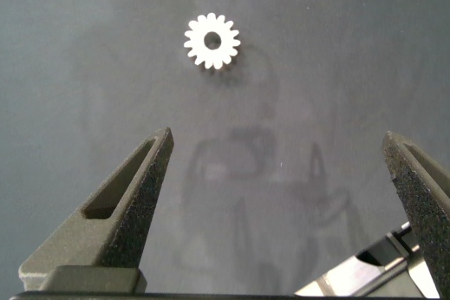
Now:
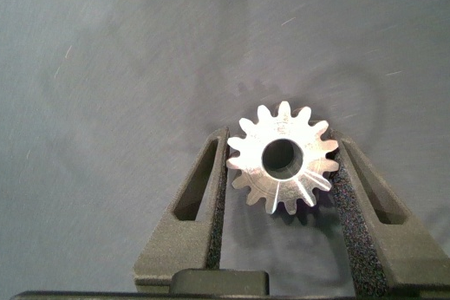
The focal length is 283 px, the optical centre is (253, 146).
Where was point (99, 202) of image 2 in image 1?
[132, 76]
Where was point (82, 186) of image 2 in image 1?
[122, 66]
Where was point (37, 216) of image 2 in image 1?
[92, 85]
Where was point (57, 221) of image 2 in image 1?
[104, 88]
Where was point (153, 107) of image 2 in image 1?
[168, 18]
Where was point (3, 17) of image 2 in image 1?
out of view
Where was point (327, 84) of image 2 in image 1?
[272, 10]
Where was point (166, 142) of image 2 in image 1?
[175, 40]
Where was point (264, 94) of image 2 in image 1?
[235, 14]
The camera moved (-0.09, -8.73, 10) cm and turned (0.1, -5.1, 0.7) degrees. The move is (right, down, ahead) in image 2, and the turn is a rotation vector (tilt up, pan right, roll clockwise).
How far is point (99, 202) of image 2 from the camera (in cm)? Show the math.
Same point in image 1: (132, 76)
Lens distortion: small
With the camera's turn undone = (132, 76) rotated by (-0.1, 5.1, -0.7) degrees = (160, 80)
Disparity in y = 80 − 202 = -122 px
Pixels from centre = 80 − 146 = -66 px
Depth = (focal length × move down − pixels from centre × move ahead) ÷ disparity = (283 × (-8.73) − (-66) × 10) ÷ (-122) = (-2470.59 − (-660)) ÷ (-122) = -1810.59 ÷ (-122) = 14.8 cm
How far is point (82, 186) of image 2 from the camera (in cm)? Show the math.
Same point in image 1: (122, 66)
Lens distortion: small
With the camera's turn undone = (122, 66) rotated by (-0.1, 5.1, -0.7) degrees = (151, 71)
Disparity in y = 71 − 186 = -115 px
Pixels from centre = 71 − 146 = -75 px
Depth = (focal length × move down − pixels from centre × move ahead) ÷ disparity = (283 × (-8.73) − (-75) × 10) ÷ (-115) = (-2470.59 − (-750)) ÷ (-115) = -1720.59 ÷ (-115) = 15.0 cm
